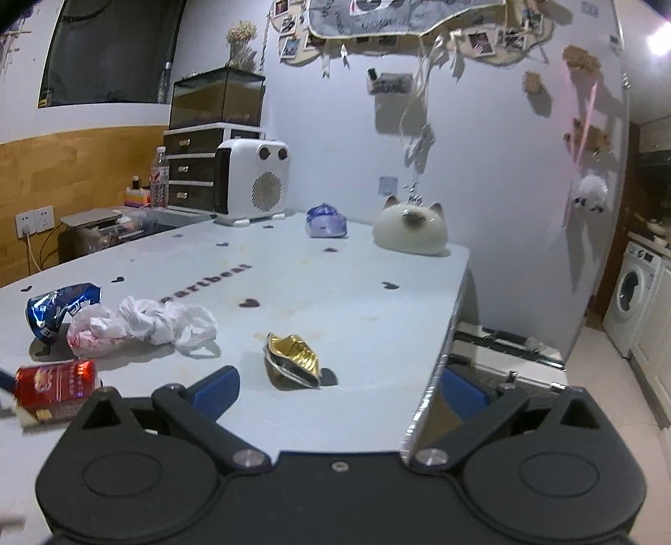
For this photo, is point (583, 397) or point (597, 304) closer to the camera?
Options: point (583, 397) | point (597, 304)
point (583, 397)
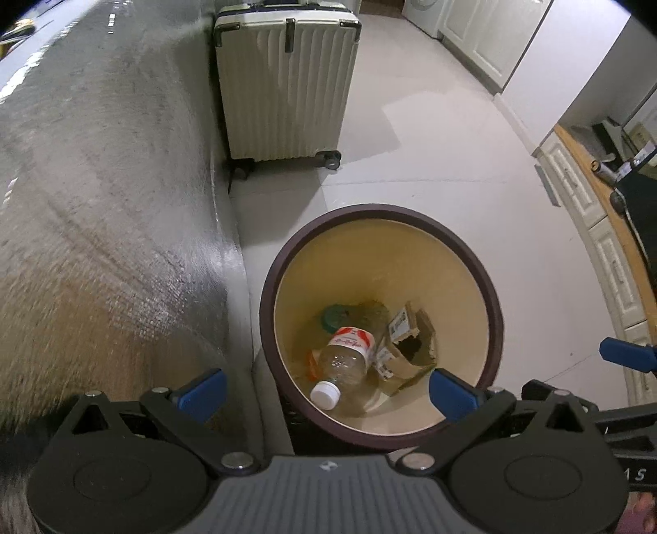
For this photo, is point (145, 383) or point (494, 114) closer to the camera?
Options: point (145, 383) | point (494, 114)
point (145, 383)
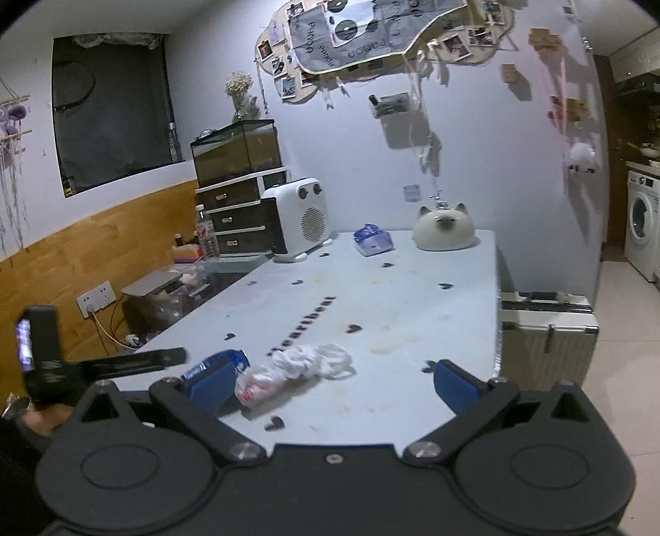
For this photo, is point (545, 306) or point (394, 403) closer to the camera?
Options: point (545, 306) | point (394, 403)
point (394, 403)
